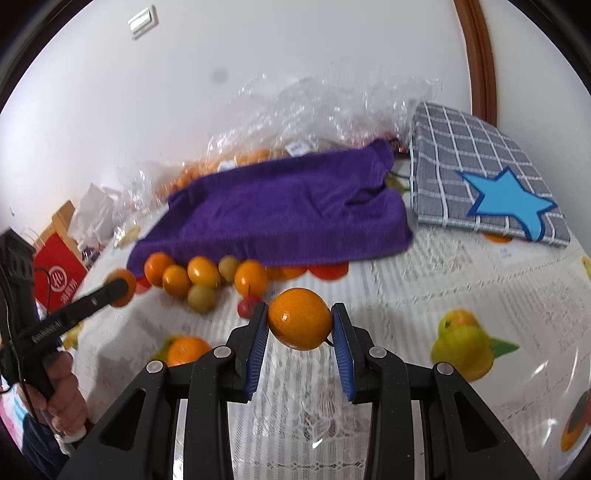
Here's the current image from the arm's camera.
Q1. If the robot picked up the purple towel at 317,209 and carried it over to the glossy orange fruit at 300,319, would it move up or down in the image?
A1. down

Q2. To get the smaller orange at 175,279 over to the glossy orange fruit at 300,319, would it have to go right or left in the image?
A2. right

Q3. Is the glossy orange fruit at 300,319 thinner than 0.64 inches in width?
A3. no

